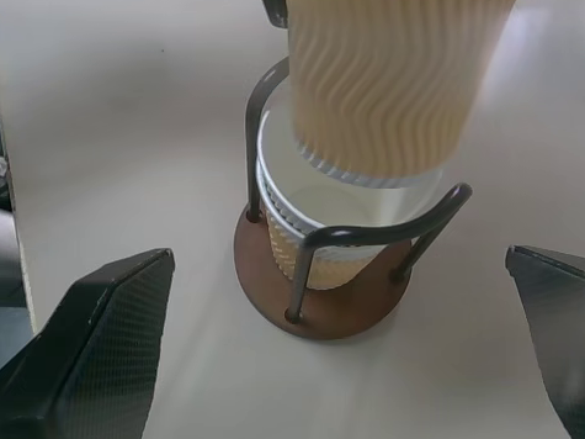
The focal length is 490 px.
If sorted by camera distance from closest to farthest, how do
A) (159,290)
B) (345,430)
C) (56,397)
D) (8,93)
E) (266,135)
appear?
1. (56,397)
2. (159,290)
3. (266,135)
4. (345,430)
5. (8,93)

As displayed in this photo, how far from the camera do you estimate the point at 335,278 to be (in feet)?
0.771

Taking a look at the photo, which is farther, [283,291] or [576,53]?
[576,53]

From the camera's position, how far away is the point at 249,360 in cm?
26.0

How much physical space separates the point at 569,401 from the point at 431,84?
0.237 ft

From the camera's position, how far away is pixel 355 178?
0.144 metres

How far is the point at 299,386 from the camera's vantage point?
0.257m

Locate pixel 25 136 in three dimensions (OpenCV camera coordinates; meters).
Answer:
(-0.171, -0.053, 0.309)

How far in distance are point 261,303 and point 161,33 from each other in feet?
0.696

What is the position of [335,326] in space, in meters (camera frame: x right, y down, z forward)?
(0.023, 0.058, 0.264)

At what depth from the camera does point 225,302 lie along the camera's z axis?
273 mm

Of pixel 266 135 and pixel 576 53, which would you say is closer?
pixel 266 135

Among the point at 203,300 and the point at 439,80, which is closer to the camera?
the point at 439,80

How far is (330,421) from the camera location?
0.823ft

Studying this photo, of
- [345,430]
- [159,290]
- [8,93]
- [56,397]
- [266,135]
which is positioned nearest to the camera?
[56,397]

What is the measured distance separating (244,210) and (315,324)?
80mm

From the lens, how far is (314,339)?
0.878 feet

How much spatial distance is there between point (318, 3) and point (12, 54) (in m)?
0.312

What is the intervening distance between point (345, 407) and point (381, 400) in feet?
0.064

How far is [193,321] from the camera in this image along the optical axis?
267mm

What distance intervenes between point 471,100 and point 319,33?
0.045 metres

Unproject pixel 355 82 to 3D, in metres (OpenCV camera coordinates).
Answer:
(0.015, -0.033, 0.116)

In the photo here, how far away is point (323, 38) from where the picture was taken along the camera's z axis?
11.2cm
